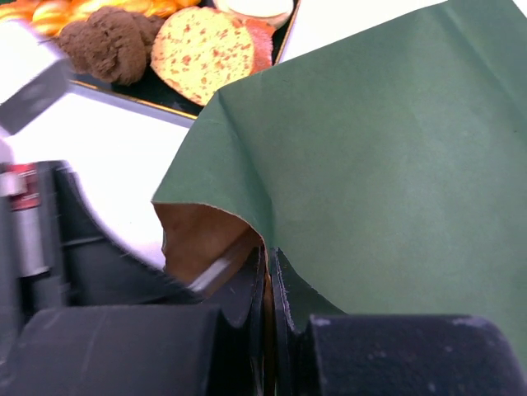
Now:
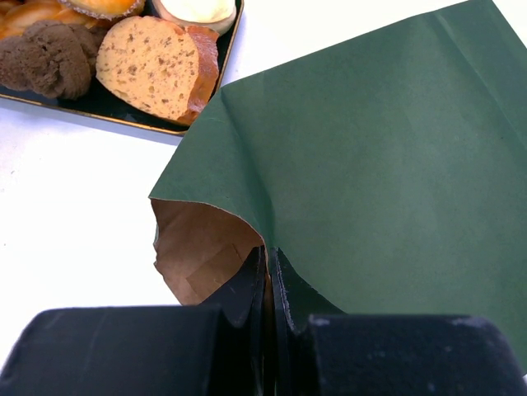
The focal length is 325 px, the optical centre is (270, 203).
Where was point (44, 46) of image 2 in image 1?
[106, 32]
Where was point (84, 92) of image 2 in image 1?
[138, 79]
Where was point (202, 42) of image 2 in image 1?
[258, 36]
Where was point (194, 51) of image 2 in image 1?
[250, 45]
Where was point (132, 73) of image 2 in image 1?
[186, 63]
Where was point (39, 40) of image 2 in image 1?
[103, 25]
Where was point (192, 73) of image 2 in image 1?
[246, 66]
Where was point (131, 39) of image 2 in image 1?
[188, 29]
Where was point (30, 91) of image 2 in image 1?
[88, 75]
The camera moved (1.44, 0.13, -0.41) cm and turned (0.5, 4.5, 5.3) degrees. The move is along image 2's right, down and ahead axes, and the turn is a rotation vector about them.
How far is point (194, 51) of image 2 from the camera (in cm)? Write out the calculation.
Match in image 1: (250, 45)
Lens distortion: small
Without the rotation = (250, 45) rotated by (-0.5, -4.5, -5.3) degrees = (210, 51)
Parallax in x = 210 - 194 = 16 px
Pixels from centre = 210 - 270 = -60 px
Depth = (focal length * move right - pixels from centre * move ahead) / parallax = (325 * 1.44 - (-60) * (-0.41)) / 16 = (468 - 24.6) / 16 = 443.4 / 16 = 27.7 cm
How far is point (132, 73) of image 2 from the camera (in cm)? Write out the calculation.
Match in image 1: (186, 63)
Lens distortion: small
Without the rotation = (186, 63) rotated by (-0.5, -4.5, -5.3) degrees = (146, 73)
Parallax in x = 146 - 132 = 14 px
Pixels from centre = 146 - 270 = -124 px
Depth = (focal length * move right - pixels from centre * move ahead) / parallax = (325 * 1.44 - (-124) * (-0.41)) / 14 = (468 - 50.84) / 14 = 417.16 / 14 = 29.8 cm
